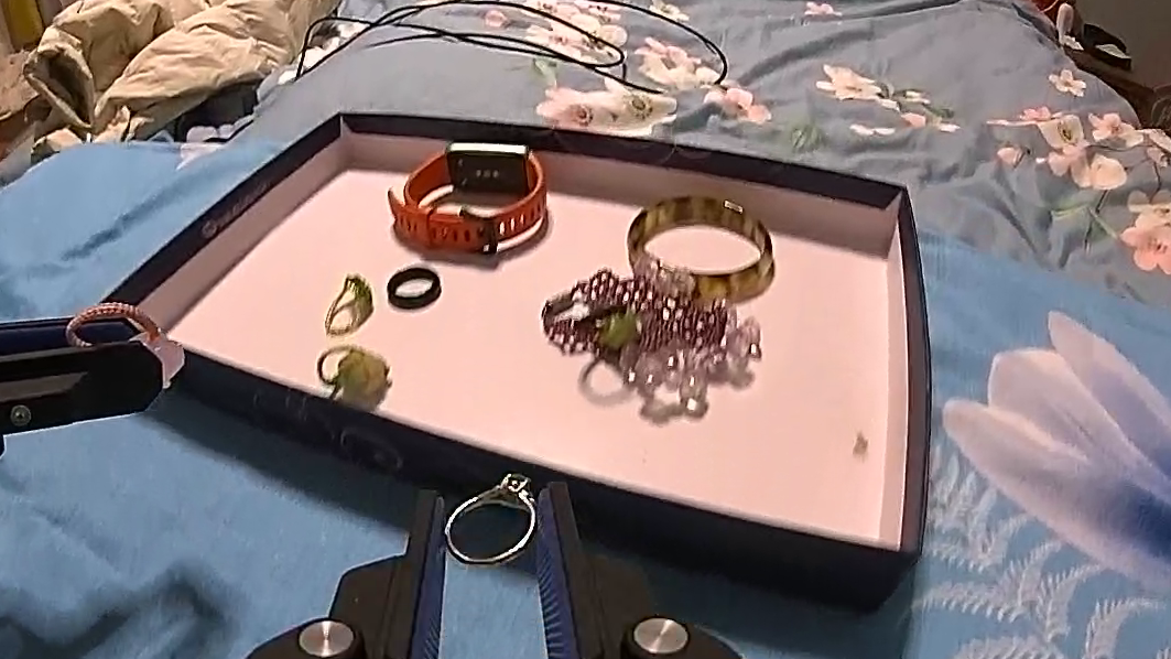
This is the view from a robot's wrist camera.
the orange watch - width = 7.2 cm
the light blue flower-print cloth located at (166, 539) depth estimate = 19.9 cm
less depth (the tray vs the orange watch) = The tray
